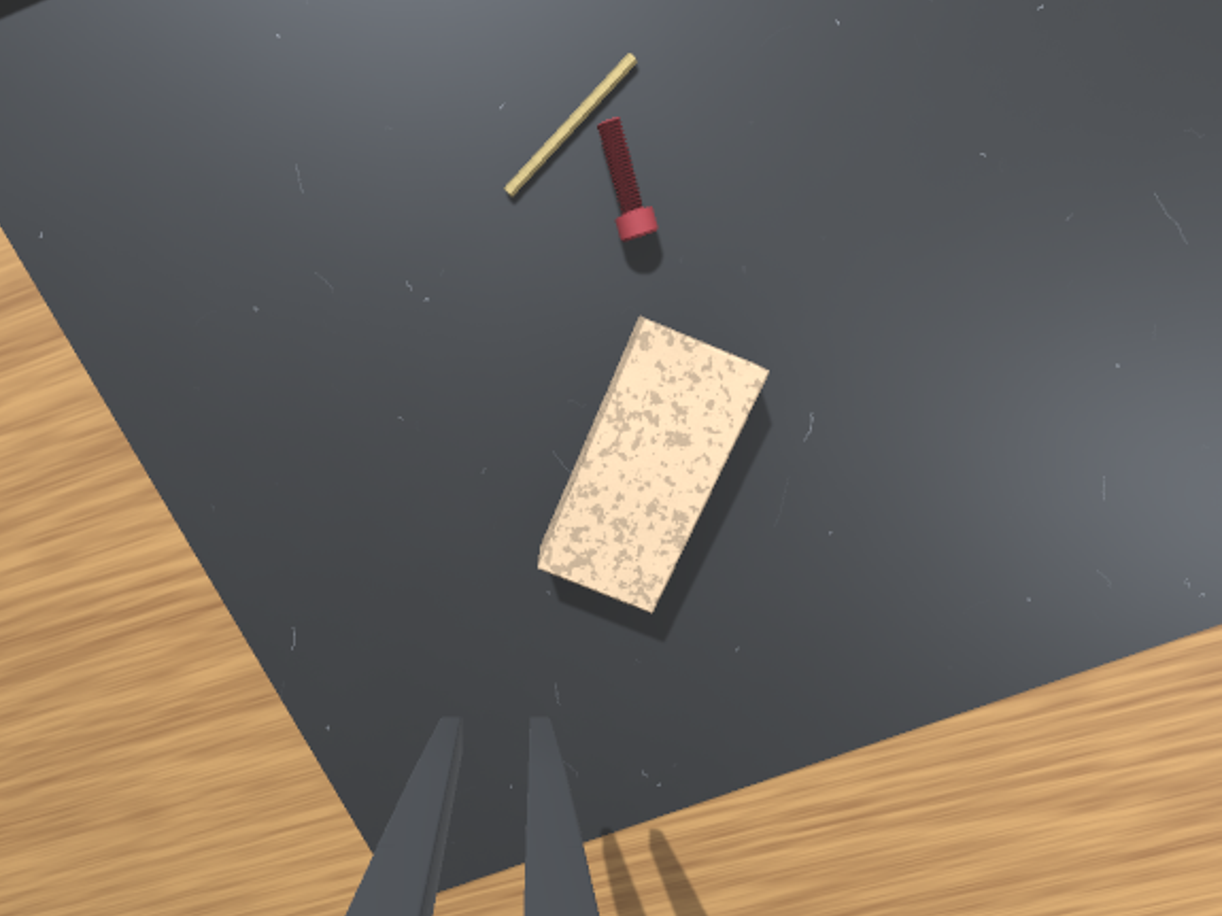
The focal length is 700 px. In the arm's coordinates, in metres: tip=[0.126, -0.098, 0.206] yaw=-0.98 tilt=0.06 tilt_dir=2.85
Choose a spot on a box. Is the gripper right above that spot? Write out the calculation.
Box: pixel (649, 464)
Where the gripper would land: (530, 536)
Gap right in the image ≈ 0.040 m
Gap up in the image ≈ 0.035 m
Image right, in the arm's axes = (cos(yaw), sin(yaw)) = (cos(-0.98), sin(-0.98)) = (0.557, -0.830)
Image up, in the arm's axes = (-sin(yaw), cos(yaw)) = (0.830, 0.557)
Move = gap right × image right + gap up × image up = 0.040 × (0.557, -0.830) + 0.035 × (0.830, 0.557) = (0.051, -0.014) m
Goal = tip + move = (0.126, -0.098) + (0.051, -0.014) = (0.177, -0.112) m
Length of the move = √(0.051² + (-0.014)²) = 0.053 m
Lined up (within 0.02 m)? 0.053 ≥ 0.02, so no
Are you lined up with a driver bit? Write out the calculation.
Driver bit: pixel (570, 124)
Where the gripper would land: (530, 536)
Gap right in the image ≈ 0.013 m
Gap up in the image ≈ 0.140 m
Image right, in the arm's axes = (cos(yaw), sin(yaw)) = (cos(-0.98), sin(-0.98)) = (0.557, -0.830)
Image up, in the arm's axes = (-sin(yaw), cos(yaw)) = (0.830, 0.557)
Move = gap right × image right + gap up × image up = 0.013 × (0.557, -0.830) + 0.140 × (0.830, 0.557) = (0.123, 0.067) m
Goal = tip + move = (0.126, -0.098) + (0.123, 0.067) = (0.249, -0.031) m
Length of the move = √(0.123² + 0.067²) = 0.140 m
Lined up (within 0.02 m)? 0.140 ≥ 0.02, so no
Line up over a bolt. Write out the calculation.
Bolt: pixel (625, 183)
Where the gripper would land: (530, 536)
Gap right in the image ≈ 0.031 m
Gap up in the image ≈ 0.121 m
Image right, in the arm's axes = (cos(yaw), sin(yaw)) = (cos(-0.98), sin(-0.98)) = (0.557, -0.830)
Image up, in the arm's axes = (-sin(yaw), cos(yaw)) = (0.830, 0.557)
Move = gap right × image right + gap up × image up = 0.031 × (0.557, -0.830) + 0.121 × (0.830, 0.557) = (0.118, 0.042) m
Goal = tip + move = (0.126, -0.098) + (0.118, 0.042) = (0.244, -0.056) m
Length of the move = √(0.118² + 0.042²) = 0.125 m
Lined up before the move (within 0.02 m)? 0.125 ≥ 0.02, so no
